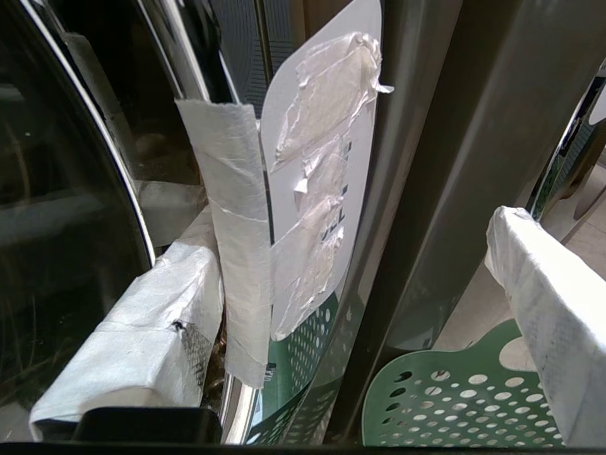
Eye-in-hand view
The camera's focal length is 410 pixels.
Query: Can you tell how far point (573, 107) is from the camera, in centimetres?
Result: From where the picture was taken, point (573, 107) is about 21.5 centimetres away.
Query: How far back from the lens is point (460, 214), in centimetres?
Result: In camera coordinates, point (460, 214) has a depth of 25.1 centimetres.
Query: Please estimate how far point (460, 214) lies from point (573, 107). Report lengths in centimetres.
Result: Point (460, 214) and point (573, 107) sit about 8.4 centimetres from each other.
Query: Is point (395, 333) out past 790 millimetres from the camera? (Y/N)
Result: N
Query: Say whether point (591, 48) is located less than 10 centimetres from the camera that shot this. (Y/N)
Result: N
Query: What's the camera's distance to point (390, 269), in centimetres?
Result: From the lens, point (390, 269) is about 28.5 centimetres away.
